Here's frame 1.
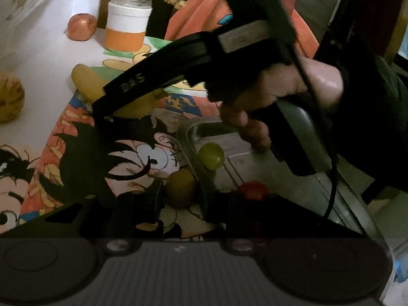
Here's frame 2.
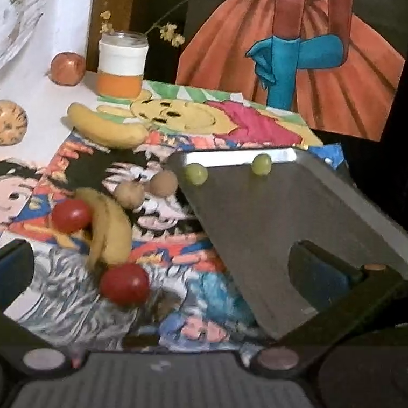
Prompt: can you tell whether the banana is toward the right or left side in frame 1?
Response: left

